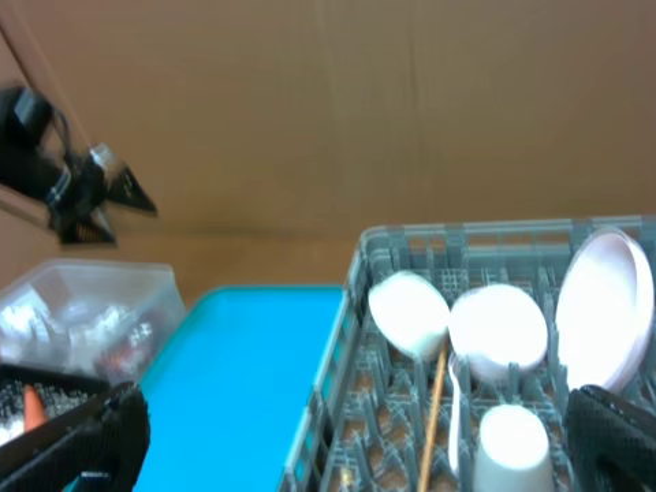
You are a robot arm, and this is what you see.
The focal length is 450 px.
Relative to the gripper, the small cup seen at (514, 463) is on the right.
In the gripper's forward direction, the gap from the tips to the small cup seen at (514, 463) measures nineteen centimetres.
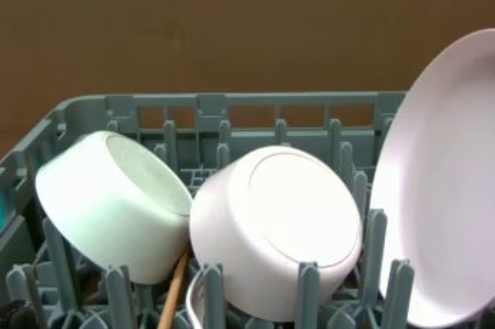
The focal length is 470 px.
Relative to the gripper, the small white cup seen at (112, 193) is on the left.
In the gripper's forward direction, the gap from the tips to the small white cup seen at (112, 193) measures eighteen centimetres.
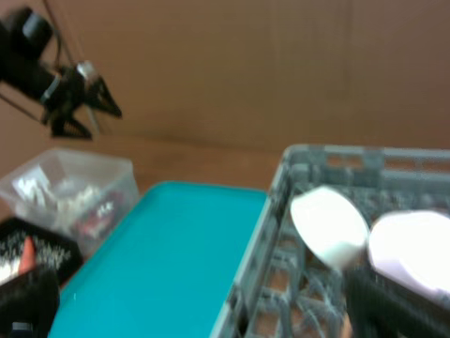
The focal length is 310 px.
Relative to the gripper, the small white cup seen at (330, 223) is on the right.
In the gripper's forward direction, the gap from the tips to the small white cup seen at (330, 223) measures twenty-six centimetres.
